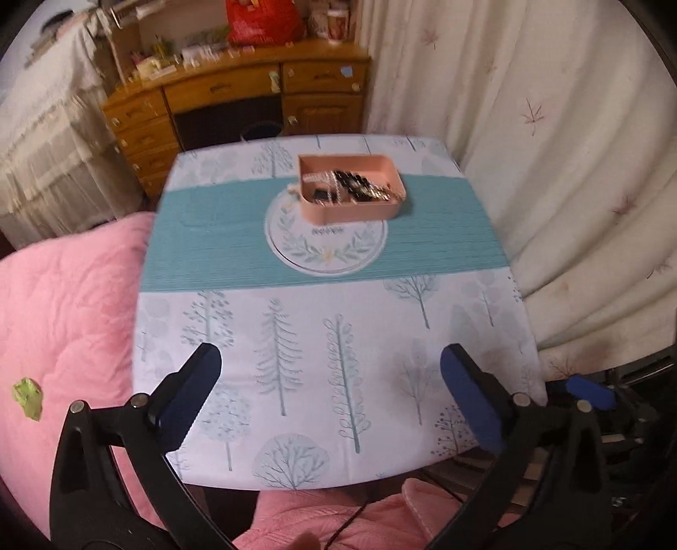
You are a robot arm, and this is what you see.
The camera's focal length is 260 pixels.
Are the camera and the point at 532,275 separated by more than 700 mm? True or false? False.
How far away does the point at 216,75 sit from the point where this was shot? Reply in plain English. Along the camera's viewing axis, the point at 216,75 is 739 mm out.
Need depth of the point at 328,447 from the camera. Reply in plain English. The camera is separated from the point at 328,447 by 270 mm.
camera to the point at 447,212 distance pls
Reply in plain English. The distance between the lens and the point at 447,212 is 464 mm.
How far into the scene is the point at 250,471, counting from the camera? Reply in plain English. The distance from the camera to the point at 250,471 comes out to 245 mm.
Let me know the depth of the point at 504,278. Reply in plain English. The camera sees the point at 504,278 at a depth of 399 mm.
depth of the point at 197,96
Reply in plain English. The camera sees the point at 197,96 at a depth of 793 mm.
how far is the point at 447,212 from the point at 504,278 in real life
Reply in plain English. Measured in 3D, the distance from the point at 504,278 to the point at 447,212 is 169 mm.
